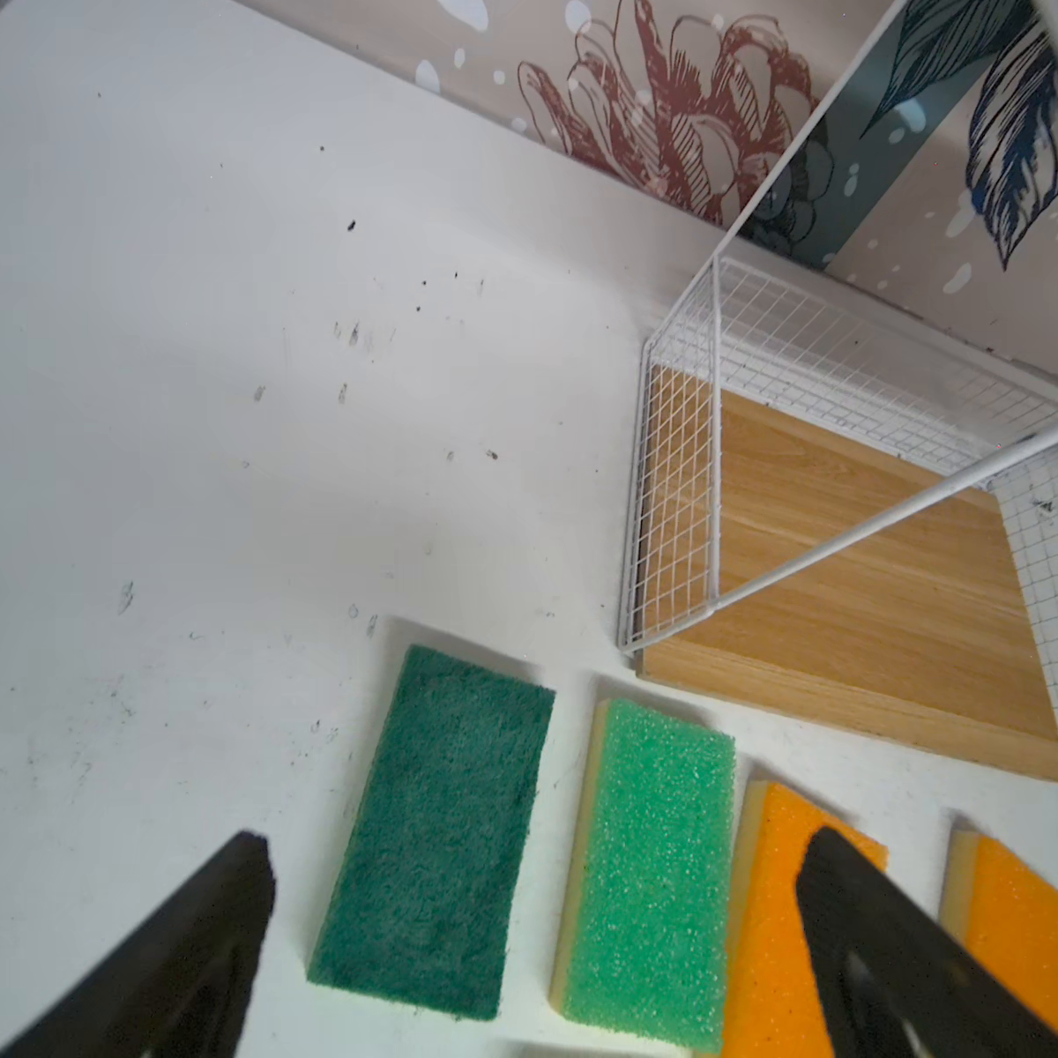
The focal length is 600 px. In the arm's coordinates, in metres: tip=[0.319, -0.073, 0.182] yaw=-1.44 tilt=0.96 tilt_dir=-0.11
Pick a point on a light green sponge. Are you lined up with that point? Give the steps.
Light green sponge: pixel (637, 972)
Going straight down, the gripper lands at: (392, 841)
Gap right in the image ≈ 0.102 m
Gap up in the image ≈ -0.045 m
Image right, in the arm's axes = (cos(yaw), sin(yaw)) = (cos(-1.44), sin(-1.44)) = (0.130, -0.991)
Image up, in the arm's axes = (-sin(yaw), cos(yaw)) = (0.991, 0.130)
Move = gap right · image right + gap up · image up = 0.102 · (0.130, -0.991) + (-0.045) · (0.991, 0.130) = (-0.031, -0.107) m
New position = tip + move = (0.319, -0.073) + (-0.031, -0.107) = (0.288, -0.180) m
Distance to move = √((-0.031)² + (-0.107)²) = 0.111 m
Lined up (within 0.02 m)? 0.111 ≥ 0.02, so no
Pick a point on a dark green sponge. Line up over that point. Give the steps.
Dark green sponge: pixel (420, 905)
Going straight down, the gripper lands at: (392, 841)
Gap right in the image ≈ 0.013 m
Gap up in the image ≈ -0.020 m
Image right, in the arm's axes = (cos(yaw), sin(yaw)) = (cos(-1.44), sin(-1.44)) = (0.130, -0.991)
Image up, in the arm's axes = (-sin(yaw), cos(yaw)) = (0.991, 0.130)
Move = gap right · image right + gap up · image up = 0.013 · (0.130, -0.991) + (-0.020) · (0.991, 0.130) = (-0.018, -0.015) m
New position = tip + move = (0.319, -0.073) + (-0.018, -0.015) = (0.301, -0.088) m
Distance to move = √((-0.018)² + (-0.015)²) = 0.023 m
Lined up already (within 0.02 m)? 0.023 ≥ 0.02, so no
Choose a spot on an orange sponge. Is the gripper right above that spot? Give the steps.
Orange sponge: pixel (773, 1016)
Going straight down, the gripper lands at: (392, 841)
Gap right in the image ≈ 0.165 m
Gap up in the image ≈ -0.063 m
Image right, in the arm's axes = (cos(yaw), sin(yaw)) = (cos(-1.44), sin(-1.44)) = (0.130, -0.991)
Image up, in the arm's axes = (-sin(yaw), cos(yaw)) = (0.991, 0.130)
Move = gap right · image right + gap up · image up = 0.165 · (0.130, -0.991) + (-0.063) · (0.991, 0.130) = (-0.041, -0.172) m
New position = tip + move = (0.319, -0.073) + (-0.041, -0.172) = (0.278, -0.245) m
Distance to move = √((-0.041)² + (-0.172)²) = 0.177 m
Lined up (within 0.02 m)? 0.177 ≥ 0.02, so no
